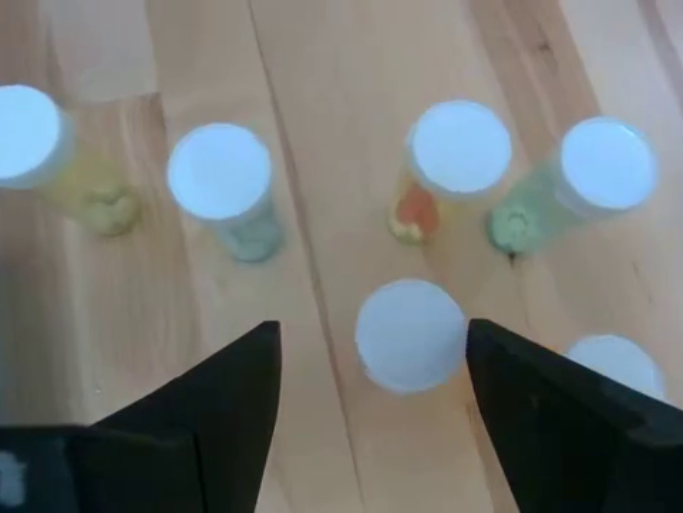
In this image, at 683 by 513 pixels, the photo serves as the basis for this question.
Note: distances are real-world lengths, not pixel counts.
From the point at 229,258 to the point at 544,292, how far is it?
121 millimetres

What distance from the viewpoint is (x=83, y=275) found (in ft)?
0.562

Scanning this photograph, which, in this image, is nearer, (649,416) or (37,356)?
(649,416)

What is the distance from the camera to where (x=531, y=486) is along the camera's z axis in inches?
3.11

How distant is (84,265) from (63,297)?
1.4 centimetres

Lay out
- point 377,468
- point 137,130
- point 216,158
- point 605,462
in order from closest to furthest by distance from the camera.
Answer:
point 605,462, point 216,158, point 377,468, point 137,130

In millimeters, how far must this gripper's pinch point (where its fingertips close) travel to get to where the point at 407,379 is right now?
11

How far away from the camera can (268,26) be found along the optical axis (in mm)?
197

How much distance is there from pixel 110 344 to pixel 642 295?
202mm

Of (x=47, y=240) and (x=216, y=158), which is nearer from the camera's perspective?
(x=216, y=158)

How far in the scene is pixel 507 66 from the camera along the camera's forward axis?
0.646 ft

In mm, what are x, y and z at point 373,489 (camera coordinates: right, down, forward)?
(11, 81, 159)

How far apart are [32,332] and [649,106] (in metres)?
0.263

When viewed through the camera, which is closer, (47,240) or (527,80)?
(47,240)

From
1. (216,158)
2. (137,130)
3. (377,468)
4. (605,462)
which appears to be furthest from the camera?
(137,130)

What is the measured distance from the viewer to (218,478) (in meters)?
0.066

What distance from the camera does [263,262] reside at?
0.573 feet

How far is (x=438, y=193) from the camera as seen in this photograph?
123 millimetres

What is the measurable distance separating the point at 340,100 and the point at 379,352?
0.388 ft

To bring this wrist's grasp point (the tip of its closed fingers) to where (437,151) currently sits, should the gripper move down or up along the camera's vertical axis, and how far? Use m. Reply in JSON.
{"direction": "up", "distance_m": 0.048}

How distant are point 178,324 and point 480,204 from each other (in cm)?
12.4

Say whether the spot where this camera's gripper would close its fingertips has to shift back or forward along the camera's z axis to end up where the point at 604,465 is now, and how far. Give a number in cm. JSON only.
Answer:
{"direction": "back", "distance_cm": 4.9}

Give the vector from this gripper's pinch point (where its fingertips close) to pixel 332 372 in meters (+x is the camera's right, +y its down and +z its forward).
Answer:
(-0.013, 0.022, 0.057)

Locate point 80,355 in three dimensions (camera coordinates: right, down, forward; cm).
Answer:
(-9.5, 3.6, 16.5)

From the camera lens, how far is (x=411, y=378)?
0.110 metres

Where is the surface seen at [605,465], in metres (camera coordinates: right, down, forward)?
(0.035, 0.028, 0.060)

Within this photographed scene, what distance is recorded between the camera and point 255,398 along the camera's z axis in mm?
83
